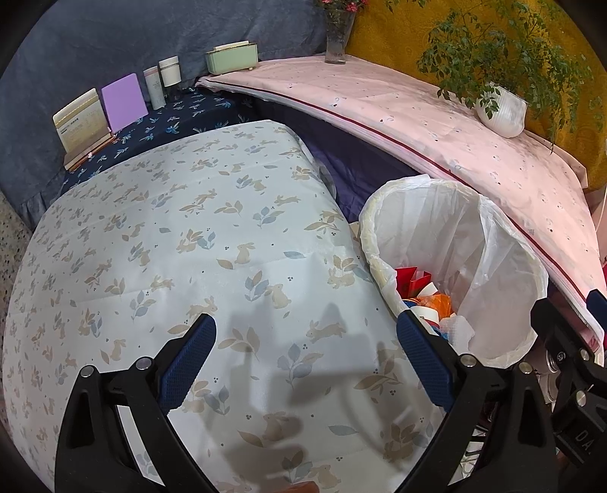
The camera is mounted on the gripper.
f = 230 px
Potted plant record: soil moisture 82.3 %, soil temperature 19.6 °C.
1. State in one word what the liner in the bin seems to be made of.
Plastic
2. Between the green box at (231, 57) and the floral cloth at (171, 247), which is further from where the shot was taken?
the green box
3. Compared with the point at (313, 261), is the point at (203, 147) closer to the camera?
no
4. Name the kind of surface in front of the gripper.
A table covered with a patterned cloth
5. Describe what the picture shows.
A black two-fingered gripper with blue pads is held over a cloth-covered table beside a lined bin containing some rubbish, with a potted plant and a few small items on the surfaces behind.
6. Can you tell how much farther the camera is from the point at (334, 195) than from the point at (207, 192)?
32.6cm
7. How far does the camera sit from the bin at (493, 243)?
24.7cm
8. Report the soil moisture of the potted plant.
82.3 %
